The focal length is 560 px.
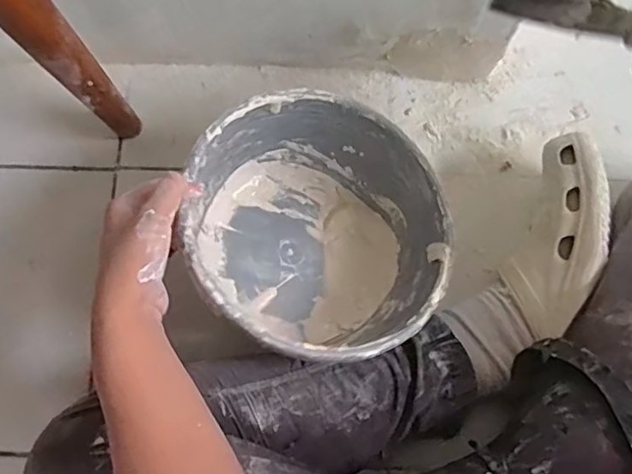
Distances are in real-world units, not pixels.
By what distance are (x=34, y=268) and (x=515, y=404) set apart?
0.510 metres

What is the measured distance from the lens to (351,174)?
0.584 metres

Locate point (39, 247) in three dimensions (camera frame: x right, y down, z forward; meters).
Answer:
(-0.301, 0.012, 0.600)

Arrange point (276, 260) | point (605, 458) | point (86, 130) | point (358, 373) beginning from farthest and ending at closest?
point (86, 130) > point (276, 260) > point (358, 373) > point (605, 458)

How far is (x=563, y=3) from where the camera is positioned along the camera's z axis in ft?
1.224

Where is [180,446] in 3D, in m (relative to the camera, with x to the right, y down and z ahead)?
(-0.089, 0.138, 0.364)

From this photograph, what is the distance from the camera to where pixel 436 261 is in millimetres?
498

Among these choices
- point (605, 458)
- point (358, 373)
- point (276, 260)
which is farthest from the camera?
point (276, 260)

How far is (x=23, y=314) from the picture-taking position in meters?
0.586

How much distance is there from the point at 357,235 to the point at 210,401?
8.93 inches

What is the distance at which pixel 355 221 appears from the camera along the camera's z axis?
1.909 feet

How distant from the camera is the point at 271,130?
53.9 cm

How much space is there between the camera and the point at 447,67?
628 mm

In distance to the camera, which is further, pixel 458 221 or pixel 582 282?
pixel 458 221

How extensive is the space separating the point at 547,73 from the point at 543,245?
23.5 centimetres

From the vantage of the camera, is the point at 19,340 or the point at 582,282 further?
the point at 19,340

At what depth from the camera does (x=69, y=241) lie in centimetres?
59.9

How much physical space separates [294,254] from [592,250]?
0.273 m

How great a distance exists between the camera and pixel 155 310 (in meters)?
0.405

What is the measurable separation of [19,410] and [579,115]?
0.675 meters

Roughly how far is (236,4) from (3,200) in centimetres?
32.9

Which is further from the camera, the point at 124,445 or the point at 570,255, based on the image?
the point at 570,255

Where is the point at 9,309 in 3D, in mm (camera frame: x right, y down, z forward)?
(-328, 77, 587)
